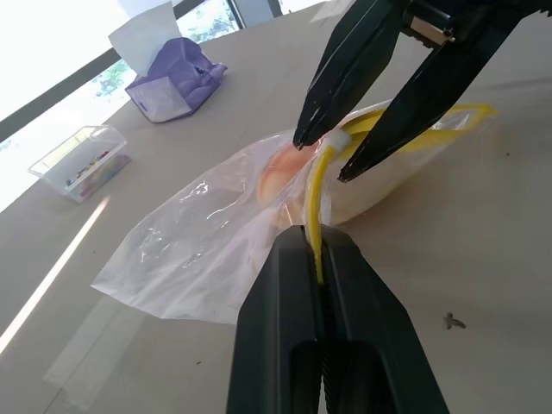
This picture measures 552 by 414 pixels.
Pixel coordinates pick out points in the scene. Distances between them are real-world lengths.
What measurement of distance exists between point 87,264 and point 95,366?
0.378 feet

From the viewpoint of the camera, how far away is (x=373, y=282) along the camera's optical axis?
7.0 centimetres

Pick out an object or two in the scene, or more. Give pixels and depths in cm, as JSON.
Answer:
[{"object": "orange snack", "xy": [280, 172], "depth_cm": 18.0}]

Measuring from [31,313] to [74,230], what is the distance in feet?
0.340

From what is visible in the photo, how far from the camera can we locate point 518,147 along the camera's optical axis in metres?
0.185

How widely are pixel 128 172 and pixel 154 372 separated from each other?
0.287 metres

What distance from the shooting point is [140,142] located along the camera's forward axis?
0.471 m

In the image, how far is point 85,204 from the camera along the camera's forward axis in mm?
396

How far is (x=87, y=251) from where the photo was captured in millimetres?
313

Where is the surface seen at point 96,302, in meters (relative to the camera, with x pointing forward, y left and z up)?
(0.248, 0.132, -0.067)

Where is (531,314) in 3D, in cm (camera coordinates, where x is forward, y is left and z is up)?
(12.7, -9.7, -3.9)

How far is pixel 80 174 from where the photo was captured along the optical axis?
0.424m

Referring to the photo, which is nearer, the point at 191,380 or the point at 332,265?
the point at 332,265

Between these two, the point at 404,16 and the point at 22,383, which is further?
the point at 22,383

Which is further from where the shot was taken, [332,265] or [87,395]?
[87,395]

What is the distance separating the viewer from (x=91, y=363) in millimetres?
208

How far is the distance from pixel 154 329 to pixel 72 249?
18.2 cm

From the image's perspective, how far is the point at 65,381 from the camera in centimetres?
20.7
